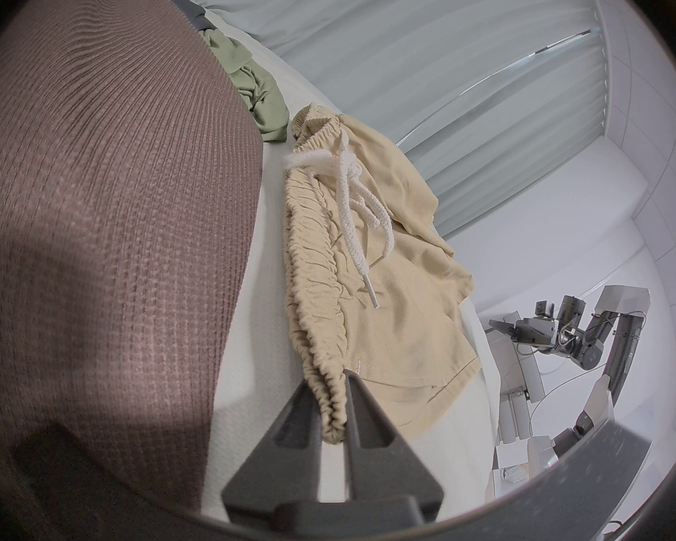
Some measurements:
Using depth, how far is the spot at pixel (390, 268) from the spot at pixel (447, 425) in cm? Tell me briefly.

roughly 17.1 centimeters

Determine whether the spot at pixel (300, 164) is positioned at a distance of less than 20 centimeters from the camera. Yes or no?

Yes

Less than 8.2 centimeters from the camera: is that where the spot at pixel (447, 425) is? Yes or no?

No

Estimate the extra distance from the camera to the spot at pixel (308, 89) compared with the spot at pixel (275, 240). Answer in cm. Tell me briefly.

The spot at pixel (308, 89) is 37.8 centimeters farther back.

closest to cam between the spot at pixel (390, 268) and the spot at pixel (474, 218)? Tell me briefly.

Going with the spot at pixel (390, 268).

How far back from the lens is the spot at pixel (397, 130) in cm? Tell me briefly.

106.8 centimeters from the camera.

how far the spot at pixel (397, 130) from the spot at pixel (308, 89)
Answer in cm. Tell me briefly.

roughly 81.4 centimeters

